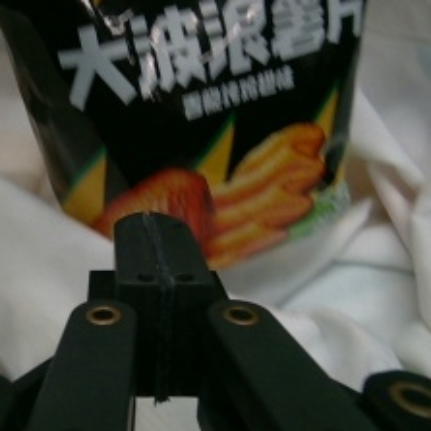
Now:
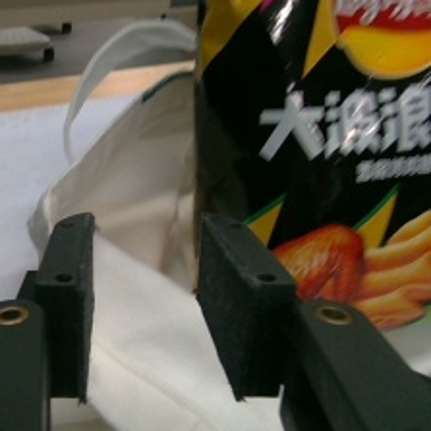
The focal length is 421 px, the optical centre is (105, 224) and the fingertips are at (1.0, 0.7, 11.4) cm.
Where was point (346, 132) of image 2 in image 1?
[165, 63]
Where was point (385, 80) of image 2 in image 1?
out of view
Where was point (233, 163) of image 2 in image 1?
[51, 115]
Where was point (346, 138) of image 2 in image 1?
[166, 70]
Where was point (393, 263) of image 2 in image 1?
[243, 195]
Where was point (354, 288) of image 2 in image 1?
[205, 229]
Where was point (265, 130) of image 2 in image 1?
[69, 76]
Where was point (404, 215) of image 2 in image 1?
[247, 143]
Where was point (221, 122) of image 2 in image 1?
[28, 69]
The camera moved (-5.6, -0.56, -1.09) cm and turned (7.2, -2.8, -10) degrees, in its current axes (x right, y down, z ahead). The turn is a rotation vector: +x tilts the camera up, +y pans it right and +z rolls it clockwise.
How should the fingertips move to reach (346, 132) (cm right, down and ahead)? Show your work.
Match in image 1: (165, 63)
Lens distortion: small
Without the rotation = (165, 63) rotated by (-7.2, 2.8, 10) degrees = (205, 134)
Shift in x = 205 - 346 = -141 px
Pixels from centre = 205 - 105 = 100 px
Depth = (focal length × move right - pixels from centre × move ahead) / shift = (421 × (-5.6) - 100 × (-1.09)) / (-141) = (-2357.6 - (-109)) / (-141) = -2248.6 / (-141) = 15.9 cm
Right of the camera = (x - centre x) × depth / focal length = (346 - 105) × 15.9 / 421 = 9.1 cm
Down from the camera = (y - centre y) × depth / focal length = (132 - 224) × 15.9 / 421 = -3.5 cm
Offset = (right, down, depth) - fingertips = (9.1, -3.5, 15.9) - (1.0, 0.7, 11.4) = (8.1, -4.2, 4.5) cm
Would closing now pinch that exact spot? no
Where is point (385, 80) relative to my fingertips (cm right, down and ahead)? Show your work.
Match in image 1: out of view, so can't triangulate
Depth by eye ≈ 15.2 cm
Right of the camera = (x - centre x) × depth / focal length = (385 - 105) × 15.2 / 421 = 10.1 cm
Down from the camera = (y - centre y) × depth / focal length = (80 - 224) × 15.2 / 421 = -5.2 cm
Offset = (right, down, depth) - fingertips = (10.1, -5.2, 15.2) - (1.0, 0.7, 11.4) = (9.1, -5.9, 3.8) cm
Would closing now pinch that exact spot? no
